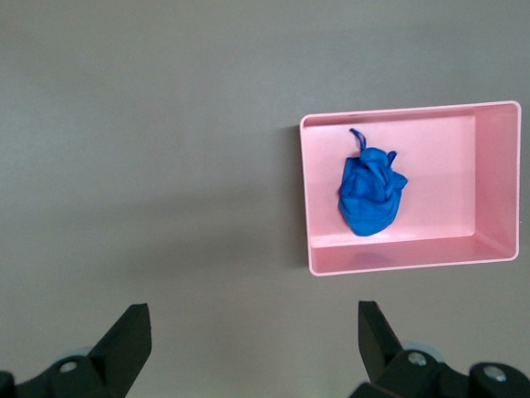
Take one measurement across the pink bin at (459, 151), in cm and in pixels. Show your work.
Physical span ≈ 32.9 cm
Edges: (304, 195), (518, 181)
Span in pixels = √((518 - 304)² + (195 - 181)²) = 214 px
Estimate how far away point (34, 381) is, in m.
0.106
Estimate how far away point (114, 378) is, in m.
0.118
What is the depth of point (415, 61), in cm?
58.6
